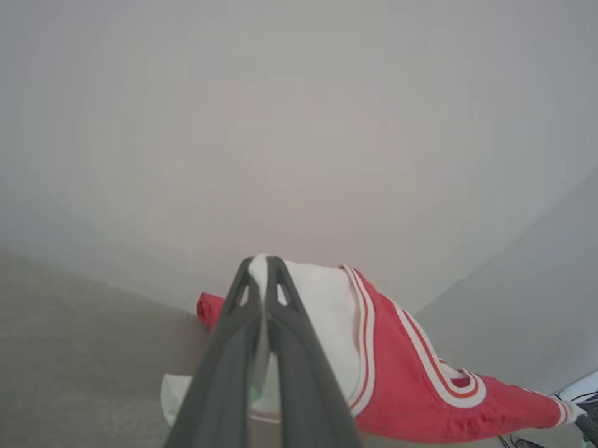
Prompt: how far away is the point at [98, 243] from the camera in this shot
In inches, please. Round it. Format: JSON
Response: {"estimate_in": 15}

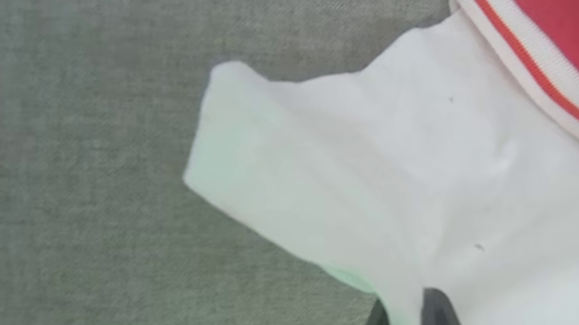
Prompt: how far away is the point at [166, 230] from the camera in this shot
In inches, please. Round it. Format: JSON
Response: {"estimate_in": 6}

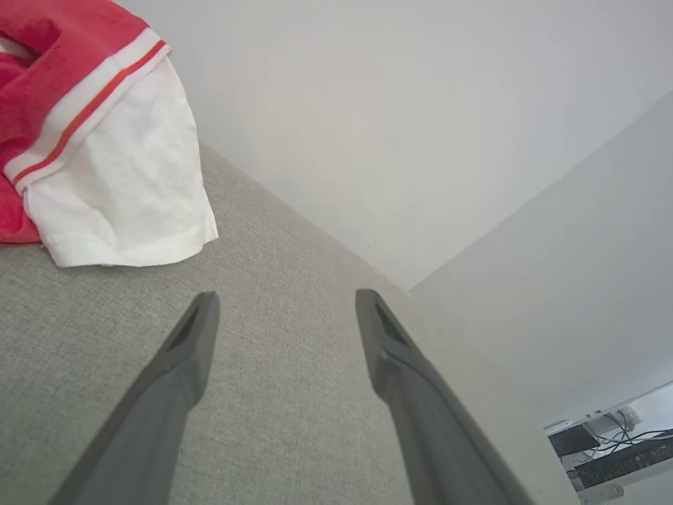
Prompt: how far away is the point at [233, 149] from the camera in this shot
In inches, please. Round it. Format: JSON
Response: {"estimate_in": 23}

